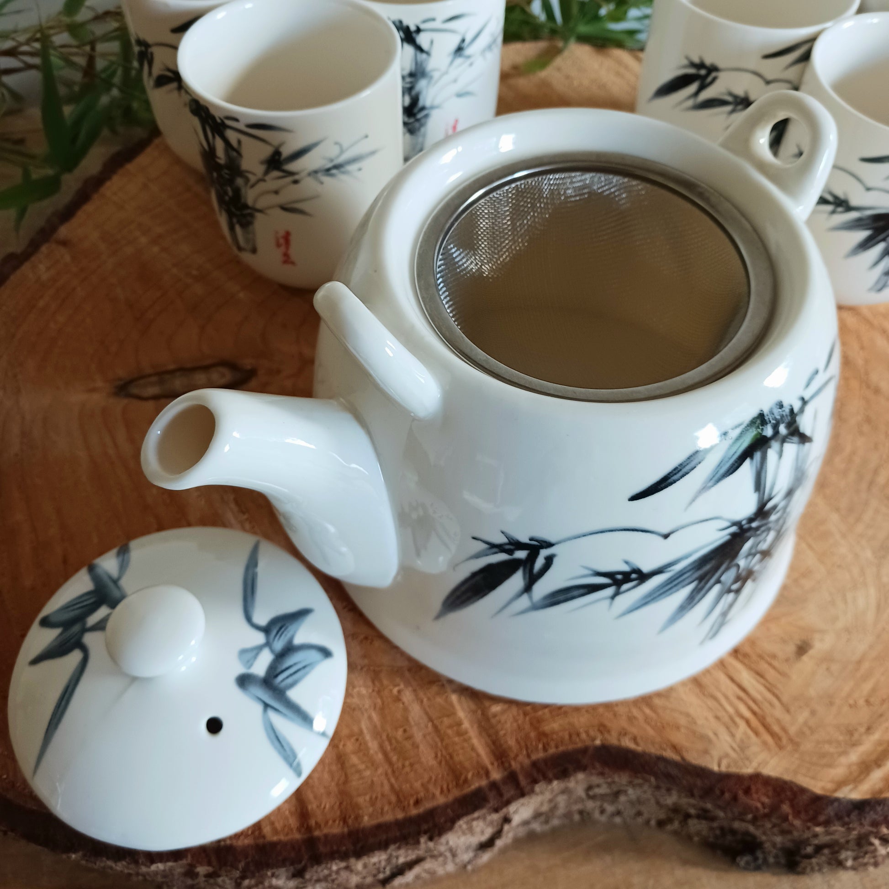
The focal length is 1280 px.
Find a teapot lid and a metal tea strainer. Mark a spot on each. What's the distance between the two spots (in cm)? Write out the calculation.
Teapot lid: at (177, 688), depth ~ 30.0 cm
Metal tea strainer: at (594, 277), depth ~ 31.4 cm
Difference in the image plane ~ 14.0 cm
Depth difference = 31.4 - 30.0 = 1.4 cm
Distance = sqrt(difference in the image plane**2 + depth difference**2) = sqrt(14.0**2 + 1.4**2) = 14.1 cm
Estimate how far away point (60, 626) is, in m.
0.316
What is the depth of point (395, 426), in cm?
29.1
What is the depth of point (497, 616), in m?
0.309
